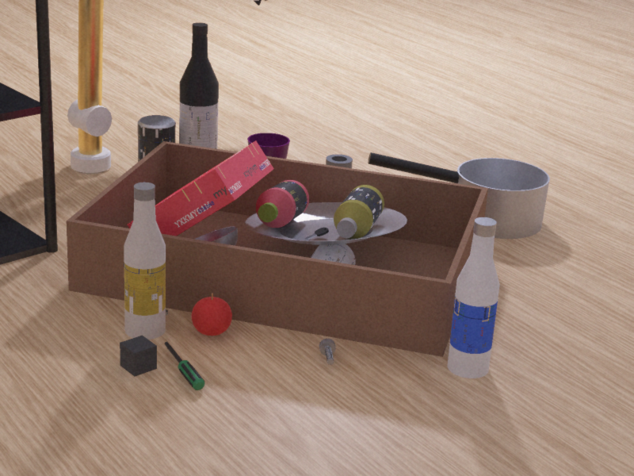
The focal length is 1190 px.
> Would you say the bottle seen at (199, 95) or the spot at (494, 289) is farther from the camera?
the bottle seen at (199, 95)
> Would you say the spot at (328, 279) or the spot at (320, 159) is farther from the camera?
the spot at (320, 159)
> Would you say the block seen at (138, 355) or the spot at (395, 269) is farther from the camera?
the spot at (395, 269)
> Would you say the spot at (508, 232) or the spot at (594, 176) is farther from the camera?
the spot at (594, 176)
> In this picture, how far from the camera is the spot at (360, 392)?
1.65 meters
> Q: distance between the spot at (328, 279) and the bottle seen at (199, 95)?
0.67 meters
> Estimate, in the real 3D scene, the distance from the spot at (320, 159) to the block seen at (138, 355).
0.94 meters
